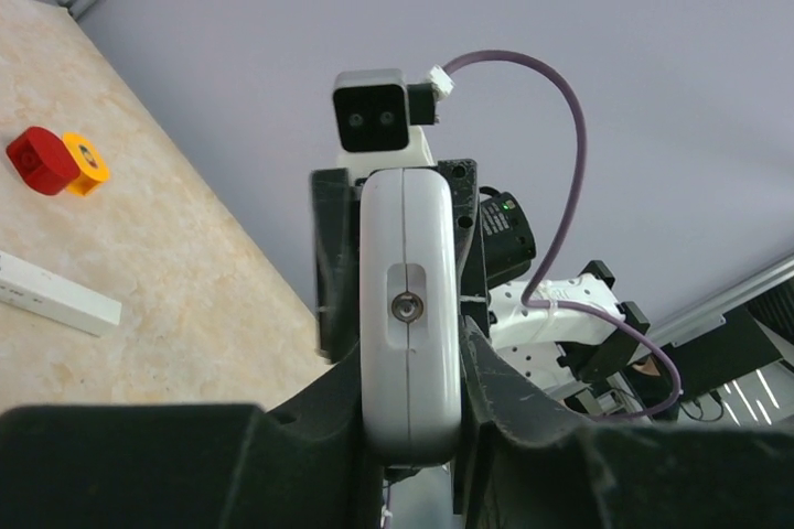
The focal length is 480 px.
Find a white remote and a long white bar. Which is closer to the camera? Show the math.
White remote: pixel (407, 254), depth ≈ 9.1 cm
Long white bar: pixel (32, 295), depth ≈ 39.1 cm
Compare the depths: 9.1 < 39.1
Closer to the camera: white remote
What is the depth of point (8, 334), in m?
0.377
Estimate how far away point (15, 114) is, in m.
0.508
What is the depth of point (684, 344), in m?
1.015
